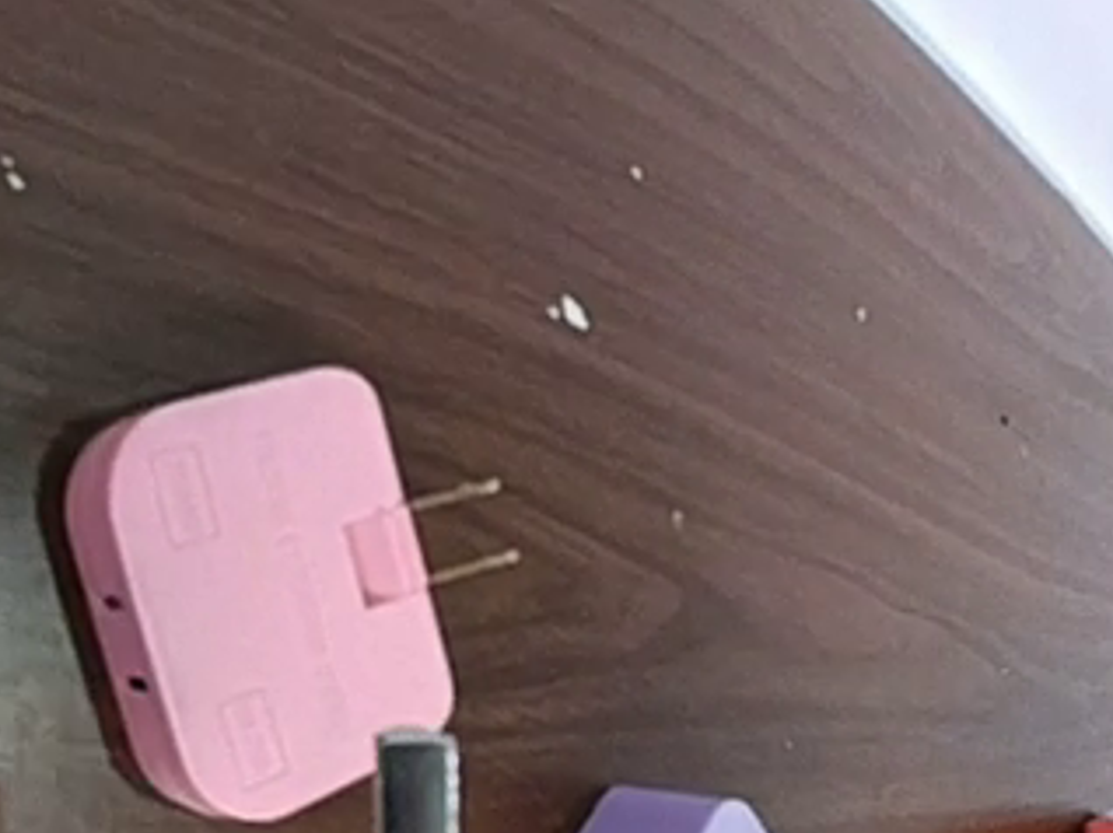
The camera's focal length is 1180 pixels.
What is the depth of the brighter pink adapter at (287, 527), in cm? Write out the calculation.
Physical span ≈ 6.4 cm
Opposite edges: (248, 388), (358, 779)
Apparent span = sqrt((358 - 248)^2 + (779 - 388)^2) = 406 px
Distance from the camera = focal length * physical span / apparent span = 1180 * 6.4 / 406 = 18.6 cm
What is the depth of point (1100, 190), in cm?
55.1
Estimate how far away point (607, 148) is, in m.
0.272
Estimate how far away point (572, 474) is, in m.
0.249
